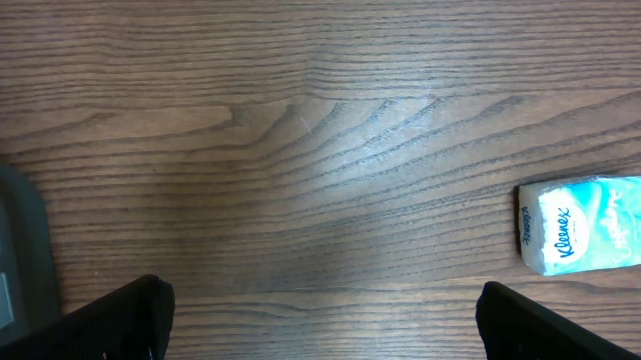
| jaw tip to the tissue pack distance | 0.174 m |
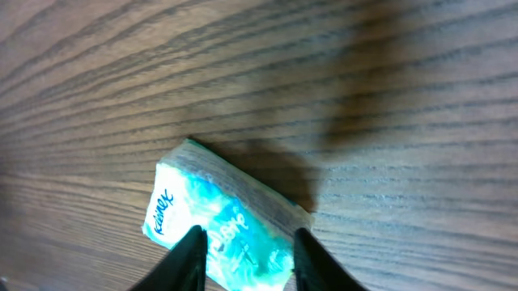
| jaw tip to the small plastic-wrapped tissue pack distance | 0.028 m |
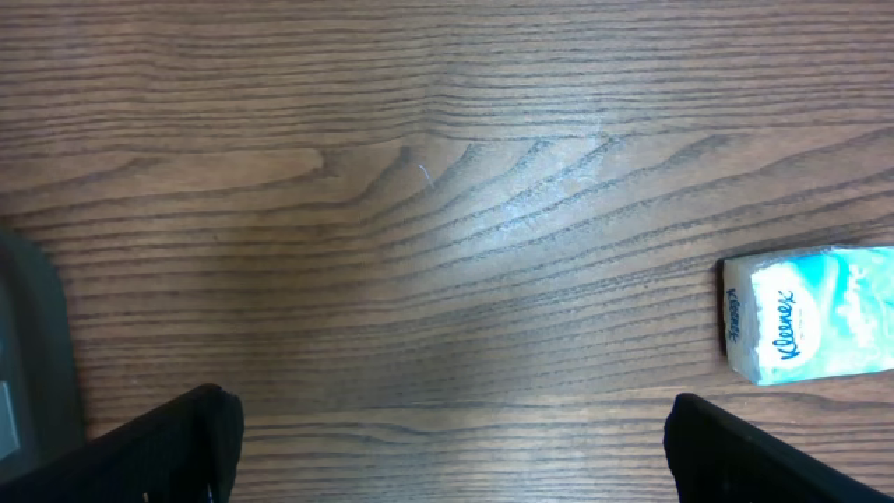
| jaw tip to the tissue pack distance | 0.175 m |
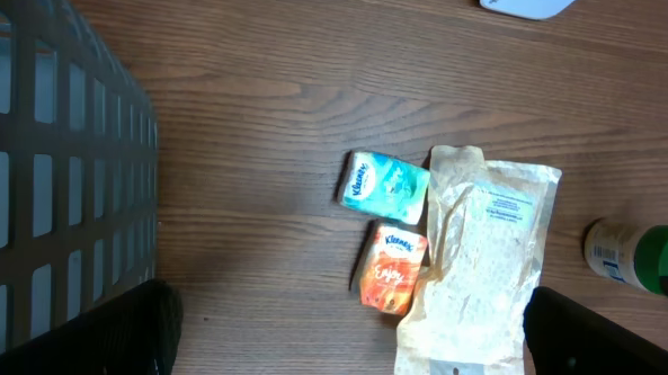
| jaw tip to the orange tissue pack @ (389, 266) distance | 0.245 m |
